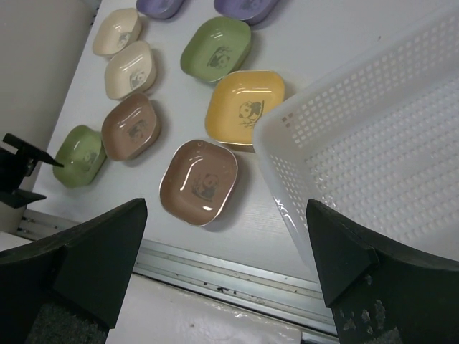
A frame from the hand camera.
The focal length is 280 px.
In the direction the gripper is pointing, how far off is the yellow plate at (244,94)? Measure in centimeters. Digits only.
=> 37.4
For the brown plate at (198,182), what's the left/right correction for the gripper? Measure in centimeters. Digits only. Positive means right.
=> -6.6
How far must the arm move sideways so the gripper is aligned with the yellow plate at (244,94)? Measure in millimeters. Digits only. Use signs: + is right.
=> 20
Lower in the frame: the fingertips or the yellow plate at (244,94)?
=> the fingertips
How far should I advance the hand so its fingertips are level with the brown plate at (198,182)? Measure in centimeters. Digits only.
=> 24.0
